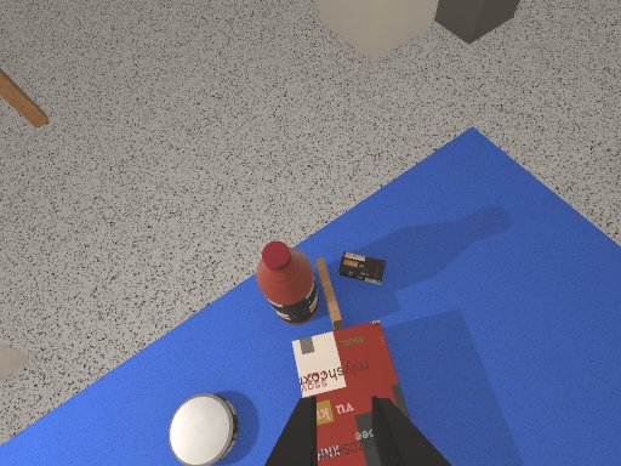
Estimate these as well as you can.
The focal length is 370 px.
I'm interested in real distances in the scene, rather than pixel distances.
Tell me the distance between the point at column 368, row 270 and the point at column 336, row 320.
11 centimetres
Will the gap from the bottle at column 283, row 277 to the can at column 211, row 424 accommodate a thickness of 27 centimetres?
no
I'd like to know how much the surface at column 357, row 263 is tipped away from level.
0°
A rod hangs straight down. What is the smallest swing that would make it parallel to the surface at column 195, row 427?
90°
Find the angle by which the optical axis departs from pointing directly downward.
26°
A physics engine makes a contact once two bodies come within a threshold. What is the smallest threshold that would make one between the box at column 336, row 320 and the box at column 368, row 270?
2 centimetres
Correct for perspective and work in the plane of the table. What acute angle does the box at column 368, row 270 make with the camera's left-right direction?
15°
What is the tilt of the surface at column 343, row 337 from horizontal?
0°
